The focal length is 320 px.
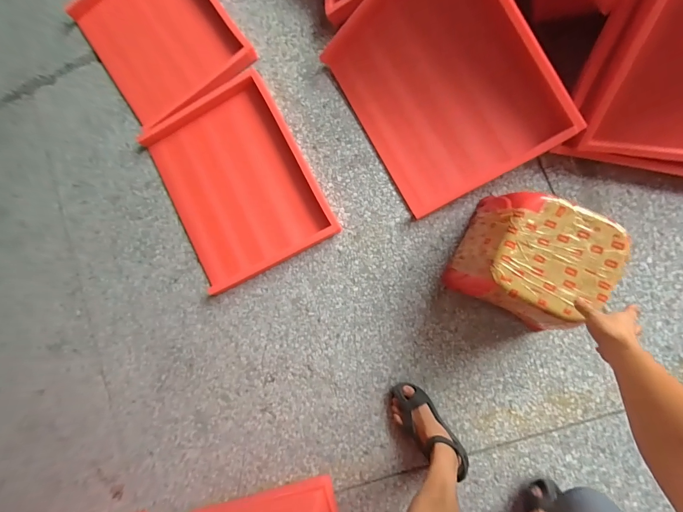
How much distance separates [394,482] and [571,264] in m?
0.751

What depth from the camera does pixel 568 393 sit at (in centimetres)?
85.7

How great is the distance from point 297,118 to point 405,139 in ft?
1.179

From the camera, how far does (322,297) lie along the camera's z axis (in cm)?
97.8

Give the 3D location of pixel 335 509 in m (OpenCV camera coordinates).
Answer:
(-0.018, 0.699, 0.880)

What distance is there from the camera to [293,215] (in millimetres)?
992

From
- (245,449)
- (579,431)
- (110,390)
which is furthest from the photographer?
(110,390)

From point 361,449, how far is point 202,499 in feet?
1.723

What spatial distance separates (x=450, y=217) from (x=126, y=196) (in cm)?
110.7

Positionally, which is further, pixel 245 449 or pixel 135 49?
pixel 135 49

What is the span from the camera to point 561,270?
65.3 cm

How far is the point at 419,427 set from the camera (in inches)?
33.37

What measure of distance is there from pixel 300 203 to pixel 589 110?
0.792 metres

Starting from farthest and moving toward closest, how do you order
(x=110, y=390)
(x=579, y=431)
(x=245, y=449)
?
(x=110, y=390) → (x=245, y=449) → (x=579, y=431)

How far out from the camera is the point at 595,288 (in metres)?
0.645

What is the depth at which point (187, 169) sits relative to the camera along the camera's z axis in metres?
1.061

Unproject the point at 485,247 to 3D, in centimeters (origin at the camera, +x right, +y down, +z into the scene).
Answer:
(32.3, -1.8, 71.5)

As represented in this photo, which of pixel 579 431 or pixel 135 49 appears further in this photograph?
pixel 135 49

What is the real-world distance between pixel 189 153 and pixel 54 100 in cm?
58.8

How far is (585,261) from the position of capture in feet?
2.130

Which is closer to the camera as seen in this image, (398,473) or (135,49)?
(398,473)

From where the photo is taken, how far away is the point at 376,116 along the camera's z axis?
0.956 metres

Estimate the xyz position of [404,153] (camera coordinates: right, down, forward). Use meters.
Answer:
(0.188, -0.305, 0.948)
